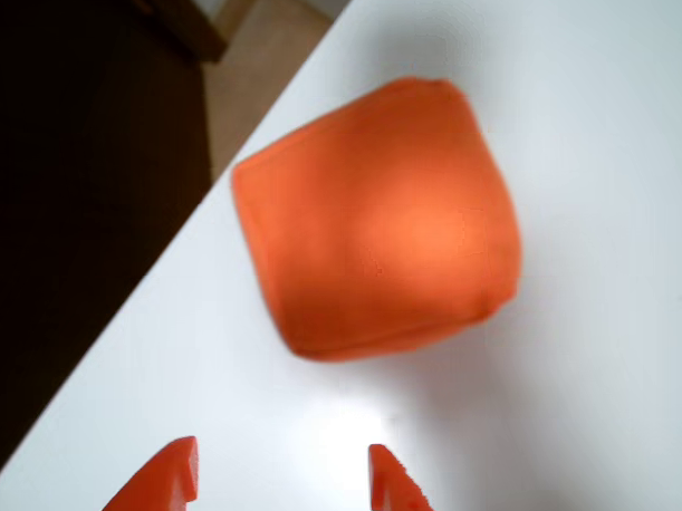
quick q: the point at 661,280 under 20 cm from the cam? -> Yes.
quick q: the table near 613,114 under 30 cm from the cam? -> Yes.
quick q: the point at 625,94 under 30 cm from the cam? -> Yes.
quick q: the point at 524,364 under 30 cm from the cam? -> Yes.
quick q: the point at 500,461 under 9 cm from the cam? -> No.
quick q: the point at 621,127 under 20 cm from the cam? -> Yes.
